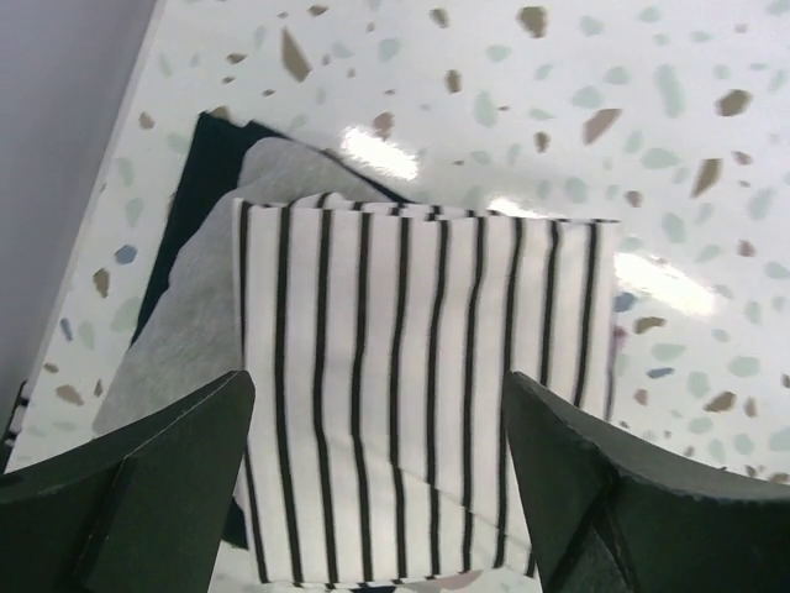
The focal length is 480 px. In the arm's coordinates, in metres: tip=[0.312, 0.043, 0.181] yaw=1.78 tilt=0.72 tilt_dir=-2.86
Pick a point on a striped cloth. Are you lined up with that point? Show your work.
Striped cloth: at (388, 315)
Going straight down, the gripper lands at: (398, 320)
Error right in the image ≈ -0.006 m
Error up in the image ≈ 0.002 m
Image right, in the arm's axes = (cos(yaw), sin(yaw)) = (cos(1.78), sin(1.78)) = (-0.208, 0.978)
Image up, in the arm's axes = (-sin(yaw), cos(yaw)) = (-0.978, -0.208)
Move = error right · image right + error up · image up = -0.006 · (-0.208, 0.978) + 0.002 · (-0.978, -0.208) = (-0.001, -0.006) m
New position = tip + move = (0.312, 0.043) + (-0.001, -0.006) = (0.311, 0.037) m
Length of the move = √((-0.001)² + (-0.006)²) = 0.006 m
Lined up (within 0.02 m)? 0.006 < 0.02, so yes
